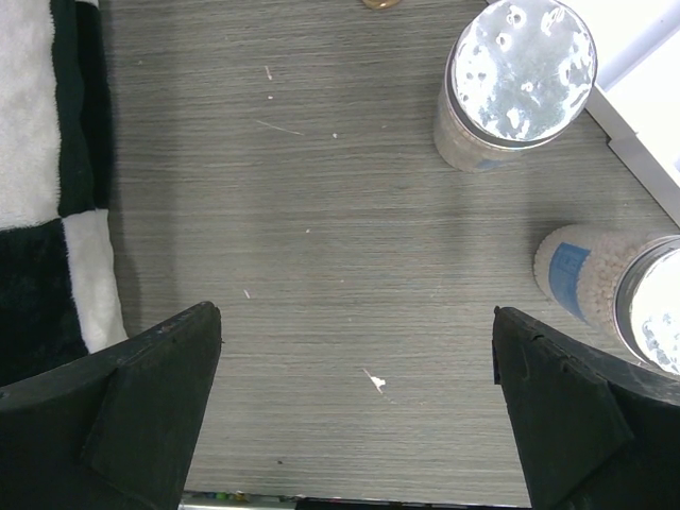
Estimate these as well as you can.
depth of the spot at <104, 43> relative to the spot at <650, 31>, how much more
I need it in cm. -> Roughly 6.2cm farther from the camera.
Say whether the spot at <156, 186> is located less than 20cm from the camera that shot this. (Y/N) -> N.
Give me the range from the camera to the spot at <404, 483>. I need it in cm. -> Maybe 35.8cm.
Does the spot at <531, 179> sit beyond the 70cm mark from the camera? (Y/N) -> N.
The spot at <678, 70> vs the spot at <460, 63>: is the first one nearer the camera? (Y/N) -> N.
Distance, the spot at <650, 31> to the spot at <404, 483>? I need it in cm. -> I get 37.1cm.
